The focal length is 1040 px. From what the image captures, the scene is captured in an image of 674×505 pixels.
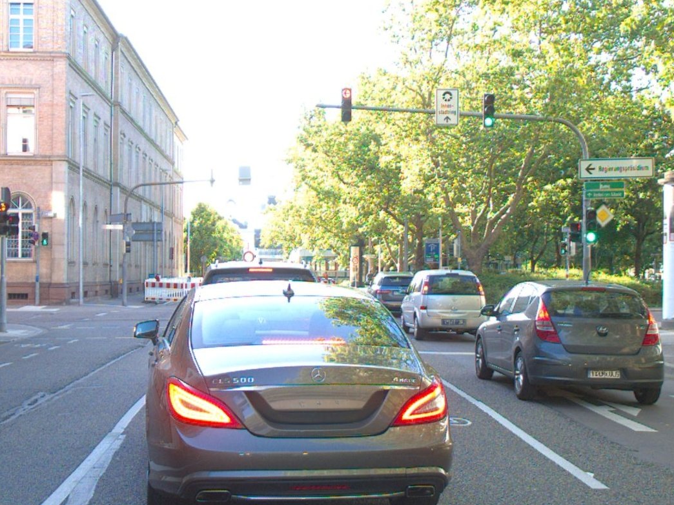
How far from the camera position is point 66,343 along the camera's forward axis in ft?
74.0

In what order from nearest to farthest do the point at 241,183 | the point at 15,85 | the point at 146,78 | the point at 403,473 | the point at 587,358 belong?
the point at 403,473 < the point at 587,358 < the point at 15,85 < the point at 241,183 < the point at 146,78

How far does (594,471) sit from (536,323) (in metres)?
4.82

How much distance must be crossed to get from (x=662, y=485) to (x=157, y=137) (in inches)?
2761

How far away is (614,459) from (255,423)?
437 centimetres

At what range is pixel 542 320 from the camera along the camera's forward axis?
12.8 metres

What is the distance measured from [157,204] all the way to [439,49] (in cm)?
2918

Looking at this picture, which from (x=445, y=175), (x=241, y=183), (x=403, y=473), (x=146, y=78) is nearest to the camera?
(x=403, y=473)

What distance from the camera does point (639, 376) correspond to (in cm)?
1248

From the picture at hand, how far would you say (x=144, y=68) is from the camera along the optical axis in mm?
63959

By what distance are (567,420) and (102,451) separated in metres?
5.07

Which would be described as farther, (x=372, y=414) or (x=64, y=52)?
(x=64, y=52)

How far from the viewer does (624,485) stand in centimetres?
761

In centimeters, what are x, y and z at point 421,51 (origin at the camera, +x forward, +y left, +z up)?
(4705, -379, 859)

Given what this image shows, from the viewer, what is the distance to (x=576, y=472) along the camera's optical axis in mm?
8262

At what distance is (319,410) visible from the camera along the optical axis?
567cm

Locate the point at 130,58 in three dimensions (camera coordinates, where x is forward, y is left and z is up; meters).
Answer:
(60.07, 11.98, 10.72)

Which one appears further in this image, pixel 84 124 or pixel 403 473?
pixel 84 124

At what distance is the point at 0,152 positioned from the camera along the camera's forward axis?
43704 millimetres

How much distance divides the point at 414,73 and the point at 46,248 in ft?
60.4

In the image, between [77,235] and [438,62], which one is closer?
[77,235]

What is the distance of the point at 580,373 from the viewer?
12433mm

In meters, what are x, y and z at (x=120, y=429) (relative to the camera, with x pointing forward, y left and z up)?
(10.12, 2.12, -1.66)
